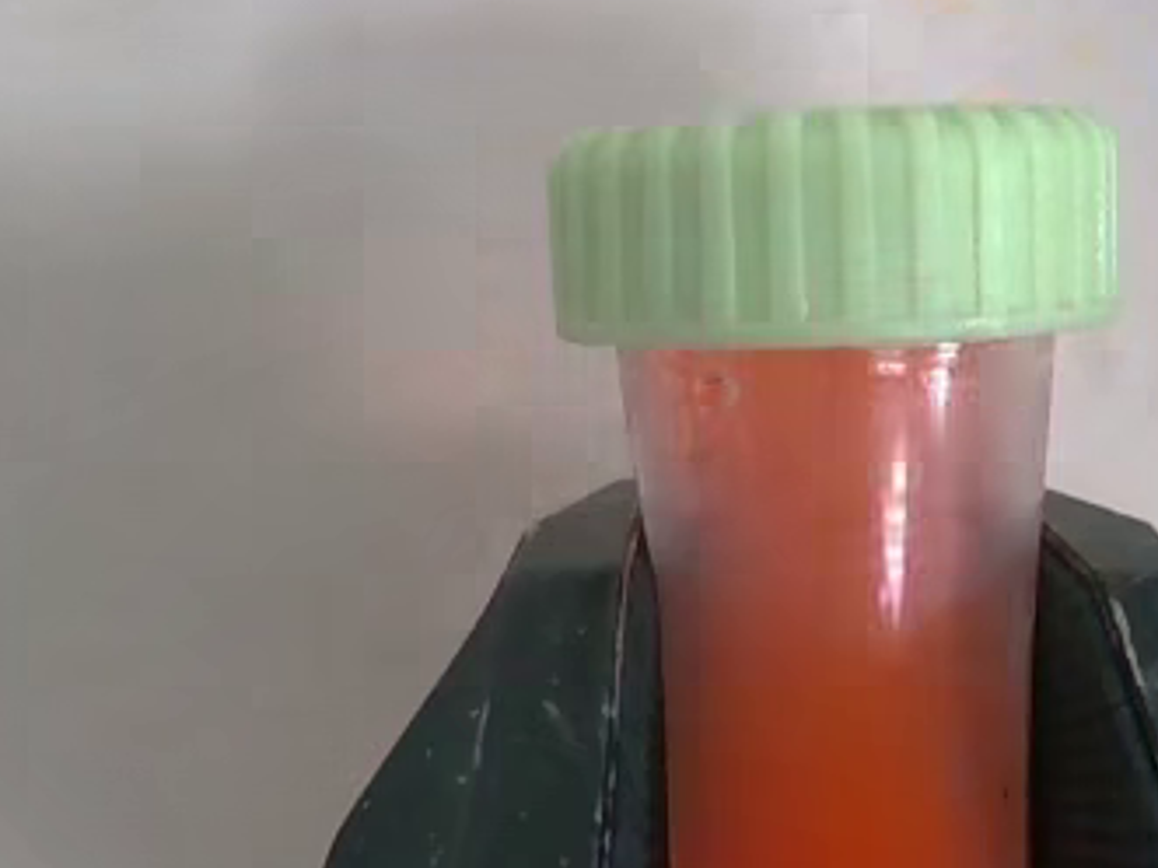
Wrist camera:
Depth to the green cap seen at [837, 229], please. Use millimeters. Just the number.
73
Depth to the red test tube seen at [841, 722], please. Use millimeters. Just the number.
77
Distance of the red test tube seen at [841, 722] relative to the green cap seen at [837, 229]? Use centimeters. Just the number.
2.7
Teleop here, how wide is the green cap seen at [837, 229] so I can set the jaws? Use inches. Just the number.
0.5
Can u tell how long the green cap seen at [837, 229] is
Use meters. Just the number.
0.033
